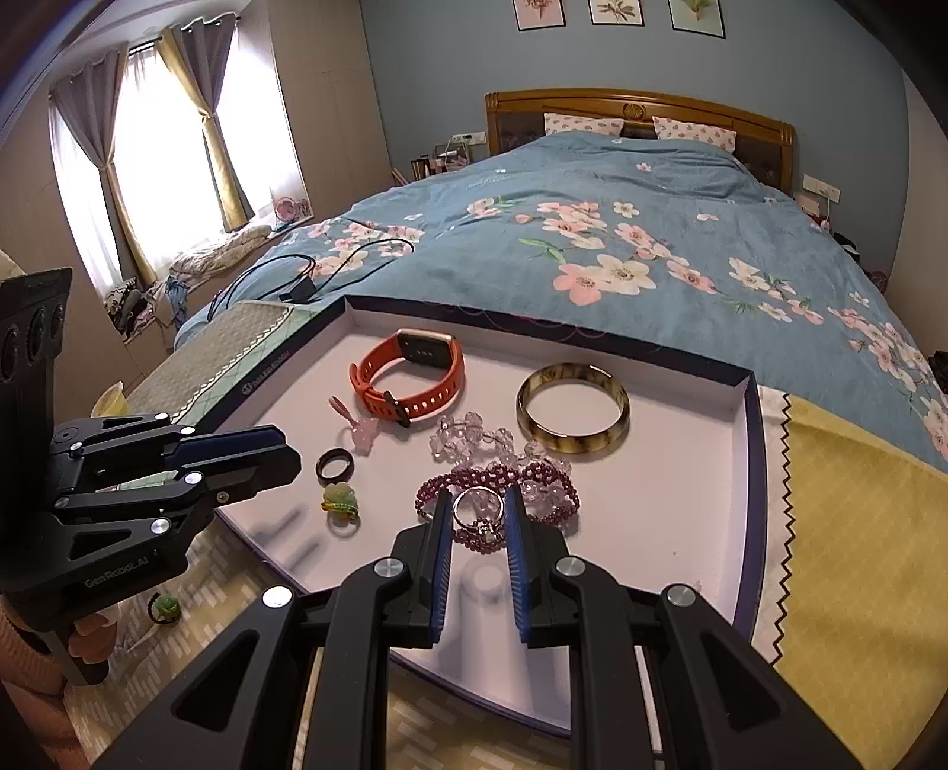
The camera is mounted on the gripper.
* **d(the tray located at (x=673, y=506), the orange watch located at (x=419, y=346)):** 172 mm
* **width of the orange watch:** 65 mm
